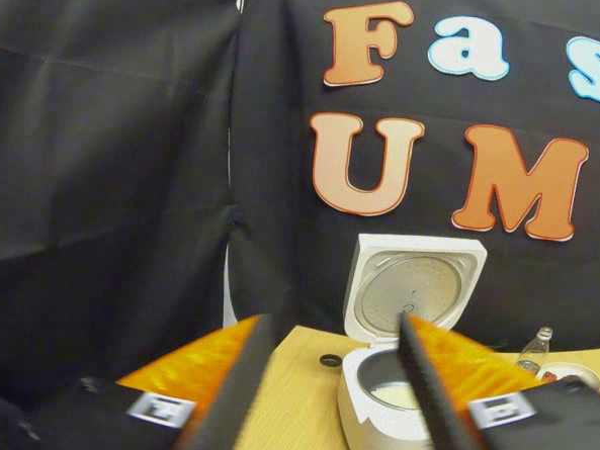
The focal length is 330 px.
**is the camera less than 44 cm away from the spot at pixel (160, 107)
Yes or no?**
No

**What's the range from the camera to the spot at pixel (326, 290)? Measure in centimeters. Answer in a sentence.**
Measured from the camera, the spot at pixel (326, 290) is 100.9 cm away.

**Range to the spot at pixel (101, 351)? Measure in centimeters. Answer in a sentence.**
Measured from the camera, the spot at pixel (101, 351) is 63.0 cm away.

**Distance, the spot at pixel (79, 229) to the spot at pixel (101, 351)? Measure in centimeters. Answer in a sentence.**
In the real scene, the spot at pixel (79, 229) and the spot at pixel (101, 351) are separated by 34.6 cm, point to point.

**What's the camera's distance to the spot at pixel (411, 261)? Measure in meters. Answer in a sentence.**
The distance from the camera to the spot at pixel (411, 261) is 0.492 m.

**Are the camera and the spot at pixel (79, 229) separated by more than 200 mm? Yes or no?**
Yes

